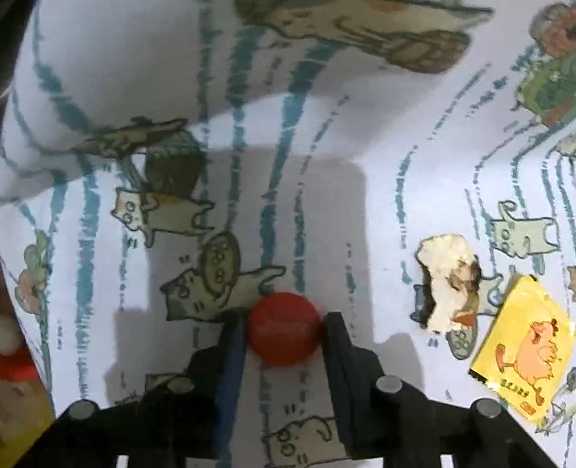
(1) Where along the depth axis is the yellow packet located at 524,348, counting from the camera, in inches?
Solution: 5
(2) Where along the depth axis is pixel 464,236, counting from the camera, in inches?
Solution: 6
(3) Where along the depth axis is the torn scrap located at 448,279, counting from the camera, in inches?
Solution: 5
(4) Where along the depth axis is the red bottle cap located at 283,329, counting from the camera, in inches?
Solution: 5
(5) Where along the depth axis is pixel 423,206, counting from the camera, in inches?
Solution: 6
